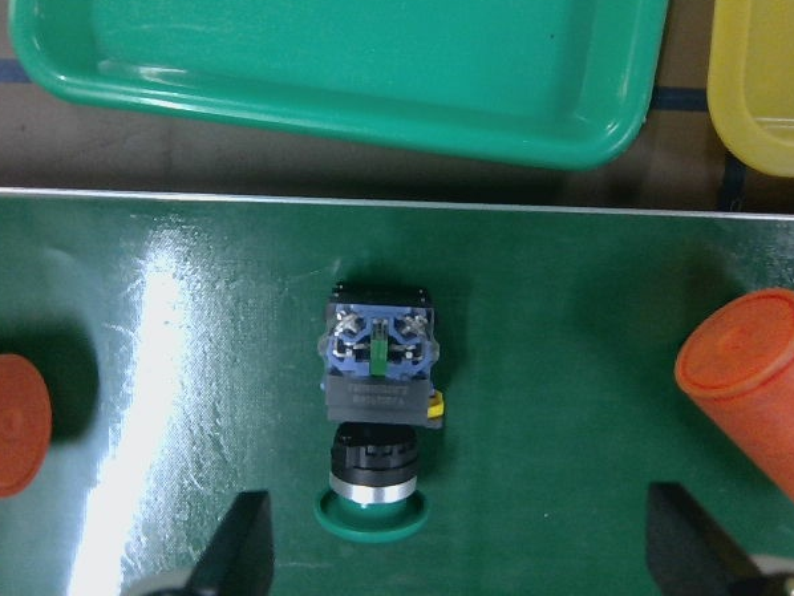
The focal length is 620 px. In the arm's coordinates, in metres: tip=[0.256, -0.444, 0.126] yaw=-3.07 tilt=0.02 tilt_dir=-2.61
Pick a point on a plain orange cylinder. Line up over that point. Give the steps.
Plain orange cylinder: at (15, 396)
Going straight down, the gripper lands at: (440, 425)
Gap right in the picture ≈ -0.139 m
Gap up in the picture ≈ 0.019 m
Picture right, in the arm's axes = (cos(yaw), sin(yaw)) = (cos(-3.07), sin(-3.07)) = (-0.997, -0.072)
Picture up, in the arm's axes = (-sin(yaw), cos(yaw)) = (0.072, -0.997)
Move = gap right * picture right + gap up * picture up = -0.139 * (-0.997, -0.072) + 0.019 * (0.072, -0.997) = (0.140, -0.009) m
New position = tip + move = (0.256, -0.444) + (0.140, -0.009) = (0.396, -0.453) m
Length of the move = sqrt(0.140^2 + (-0.009)^2) = 0.140 m
Lined up to begin with (within 0.02 m)? 0.140 >= 0.02, so no
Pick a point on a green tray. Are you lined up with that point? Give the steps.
Green tray: at (495, 59)
Going straight down, the gripper lands at: (440, 425)
Gap right in the picture ≈ 0.029 m
Gap up in the picture ≈ 0.138 m
Picture right, in the arm's axes = (cos(yaw), sin(yaw)) = (cos(-3.07), sin(-3.07)) = (-0.997, -0.072)
Picture up, in the arm's axes = (-sin(yaw), cos(yaw)) = (0.072, -0.997)
Move = gap right * picture right + gap up * picture up = 0.029 * (-0.997, -0.072) + 0.138 * (0.072, -0.997) = (-0.019, -0.140) m
New position = tip + move = (0.256, -0.444) + (-0.019, -0.140) = (0.237, -0.584) m
Length of the move = sqrt((-0.019)^2 + (-0.140)^2) = 0.141 m
Lined up (within 0.02 m)? 0.141 >= 0.02, so no
